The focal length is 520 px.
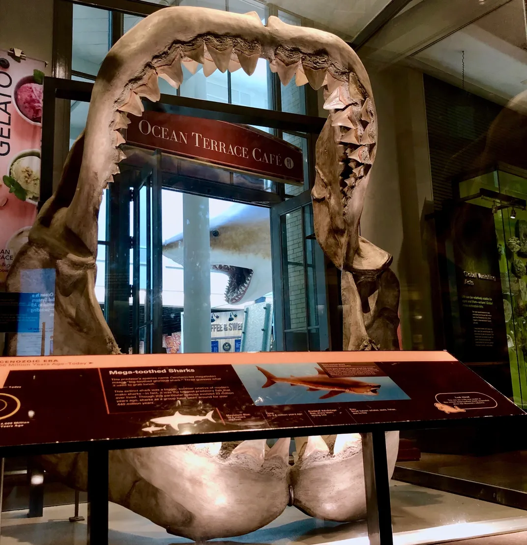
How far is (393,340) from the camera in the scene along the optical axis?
170cm

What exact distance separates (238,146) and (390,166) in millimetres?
1216

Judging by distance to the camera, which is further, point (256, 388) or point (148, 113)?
point (148, 113)

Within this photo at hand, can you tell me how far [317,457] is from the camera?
1223 millimetres

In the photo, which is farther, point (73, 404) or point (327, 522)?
point (327, 522)

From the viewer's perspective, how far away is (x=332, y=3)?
9.51ft

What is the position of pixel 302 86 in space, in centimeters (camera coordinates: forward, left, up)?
(284, -21, 101)

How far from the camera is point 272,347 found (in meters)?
2.38

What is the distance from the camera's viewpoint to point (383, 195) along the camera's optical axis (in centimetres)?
310

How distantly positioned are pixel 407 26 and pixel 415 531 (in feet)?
9.22

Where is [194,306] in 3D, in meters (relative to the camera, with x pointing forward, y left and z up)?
(2.19, 0.29, -0.14)

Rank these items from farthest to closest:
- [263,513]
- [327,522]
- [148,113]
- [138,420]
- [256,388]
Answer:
1. [148,113]
2. [327,522]
3. [263,513]
4. [256,388]
5. [138,420]

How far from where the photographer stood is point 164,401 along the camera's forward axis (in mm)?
791

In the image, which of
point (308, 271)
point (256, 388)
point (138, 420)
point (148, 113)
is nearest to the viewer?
point (138, 420)

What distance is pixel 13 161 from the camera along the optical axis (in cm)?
226

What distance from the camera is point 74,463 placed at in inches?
49.5

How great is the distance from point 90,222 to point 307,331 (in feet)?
4.56

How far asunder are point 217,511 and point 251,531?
0.14 m

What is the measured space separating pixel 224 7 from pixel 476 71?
4.62 ft

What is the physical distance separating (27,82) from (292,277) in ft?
4.87

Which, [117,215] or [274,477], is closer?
[274,477]

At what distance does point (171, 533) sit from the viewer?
3.87 ft

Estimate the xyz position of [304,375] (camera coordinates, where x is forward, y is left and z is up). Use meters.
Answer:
(0.97, -0.08, -0.19)
